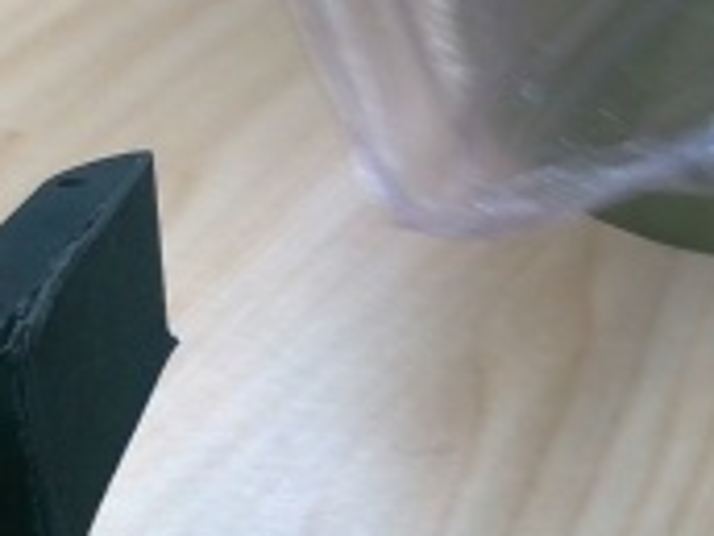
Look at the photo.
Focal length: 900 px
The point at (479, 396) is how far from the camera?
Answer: Depth: 19.6 cm.
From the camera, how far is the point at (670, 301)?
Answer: Maybe 20.2 cm.
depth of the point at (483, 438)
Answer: 18.9 cm or so.
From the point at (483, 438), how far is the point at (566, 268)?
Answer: I'd say 4.8 cm.
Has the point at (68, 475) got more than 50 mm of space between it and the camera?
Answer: yes
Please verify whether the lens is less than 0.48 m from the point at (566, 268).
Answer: yes
